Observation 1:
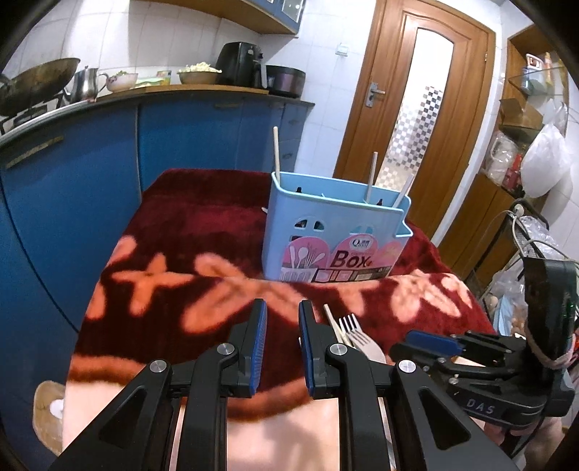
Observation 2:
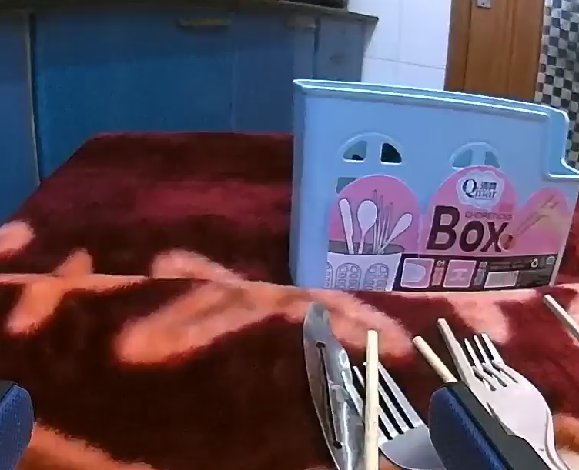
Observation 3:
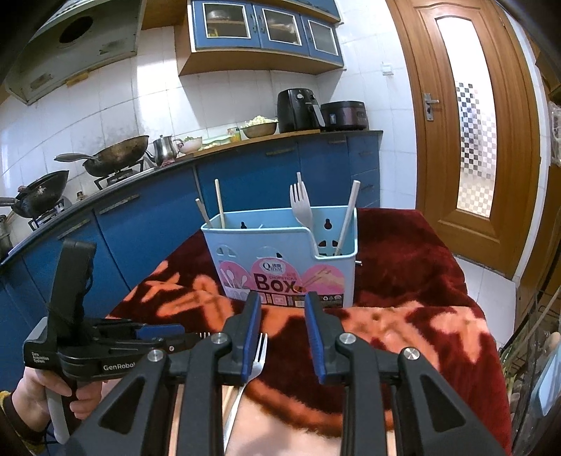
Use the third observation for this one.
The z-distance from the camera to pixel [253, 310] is 0.101 m.
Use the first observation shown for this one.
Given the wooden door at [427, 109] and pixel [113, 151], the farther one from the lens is the wooden door at [427, 109].
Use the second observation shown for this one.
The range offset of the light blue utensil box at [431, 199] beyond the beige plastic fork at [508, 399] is 0.075 m.
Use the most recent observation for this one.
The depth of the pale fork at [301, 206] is 0.263 m.
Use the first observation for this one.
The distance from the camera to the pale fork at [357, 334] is 0.211 m.
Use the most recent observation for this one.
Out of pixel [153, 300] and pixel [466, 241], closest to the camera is pixel [153, 300].
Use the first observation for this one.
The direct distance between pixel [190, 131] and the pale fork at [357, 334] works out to 0.701 m.
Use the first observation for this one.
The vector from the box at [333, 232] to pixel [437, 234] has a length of 1.543 m.
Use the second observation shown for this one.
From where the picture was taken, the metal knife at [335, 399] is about 0.179 m away.
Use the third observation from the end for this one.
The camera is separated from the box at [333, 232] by 0.229 m.
